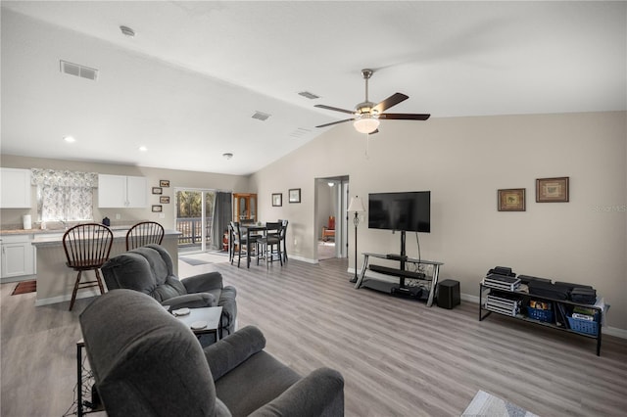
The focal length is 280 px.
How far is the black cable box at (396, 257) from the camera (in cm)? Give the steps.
Opposite edges: (385, 255), (407, 258)
Physical size ≈ 35.9 cm
Apparent size = √((407 − 385)² + (258 − 255)²) = 22 px
Distance = focal length × physical size ÷ apparent size = 280 × 35.9 ÷ 22 = 456.9 cm
